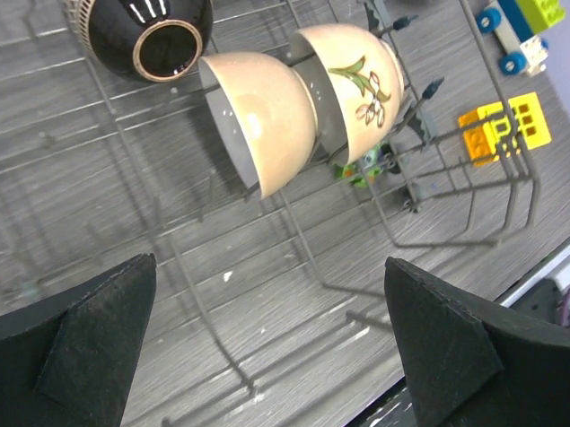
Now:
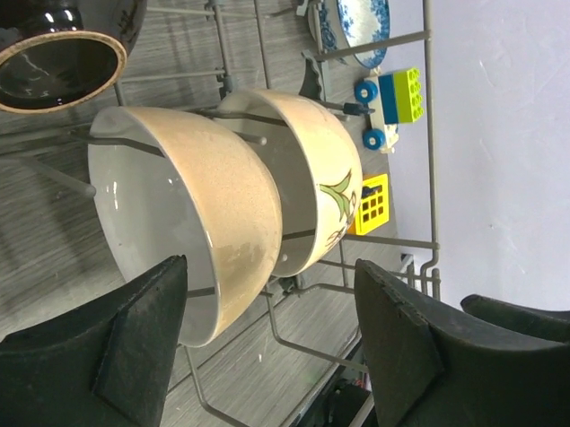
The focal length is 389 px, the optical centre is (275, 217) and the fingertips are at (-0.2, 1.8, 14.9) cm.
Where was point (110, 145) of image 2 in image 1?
[214, 90]
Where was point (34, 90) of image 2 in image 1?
[164, 63]
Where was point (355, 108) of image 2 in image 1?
[401, 21]
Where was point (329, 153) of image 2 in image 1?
[341, 49]
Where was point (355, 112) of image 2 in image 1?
[401, 25]
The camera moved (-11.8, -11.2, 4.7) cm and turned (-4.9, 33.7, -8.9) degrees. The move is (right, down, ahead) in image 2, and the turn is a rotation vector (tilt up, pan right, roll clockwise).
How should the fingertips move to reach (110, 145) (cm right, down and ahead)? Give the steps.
Same point in image 1: (214, 90)
Lens distortion: small
With the camera's turn undone = (214, 90) rotated by (4.9, -33.7, 8.9) degrees = (-55, -31)
Shift in y = -31 - 145 = -176 px
Pixels from centre = -31 - 217 = -248 px
Depth = (focal length * move down - pixels from centre * move ahead) / shift = (389 * (-11.2) - (-248) * 4.7) / (-176) = (-4356.8 - (-1165.6)) / (-176) = -3191.2 / (-176) = 18.1 cm
Right of the camera = (x - centre x) * depth / focal length = (110 - 275) * 18.1 / 389 = -7.7 cm
Down from the camera = (y - centre y) * depth / focal length = (145 - 217) * 18.1 / 389 = -3.4 cm
From the fingertips = (right, down, depth) - fingertips = (-7.7, -3.4, 18.1) - (-0.2, 1.8, 14.9) = (-7.5, -5.2, 3.2) cm
Is that point where the fingertips would close? no
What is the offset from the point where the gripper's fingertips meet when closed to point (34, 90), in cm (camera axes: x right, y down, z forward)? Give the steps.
Same point in image 1: (164, 63)
Lens distortion: small
With the camera's turn undone = (164, 63) rotated by (4.9, -33.7, 8.9) degrees = (-148, -109)
Shift in y = -109 - 90 = -199 px
Pixels from centre = -109 - 217 = -326 px
Depth = (focal length * move down - pixels from centre * move ahead) / shift = (389 * (-11.2) - (-326) * 4.7) / (-199) = (-4356.8 - (-1532.2)) / (-199) = -2824.6 / (-199) = 14.2 cm
Right of the camera = (x - centre x) * depth / focal length = (34 - 275) * 14.2 / 389 = -8.8 cm
Down from the camera = (y - centre y) * depth / focal length = (90 - 217) * 14.2 / 389 = -4.6 cm
From the fingertips = (right, down, depth) - fingertips = (-8.8, -4.6, 14.2) - (-0.2, 1.8, 14.9) = (-8.6, -6.4, -0.7) cm
Is that point where the fingertips would close? no
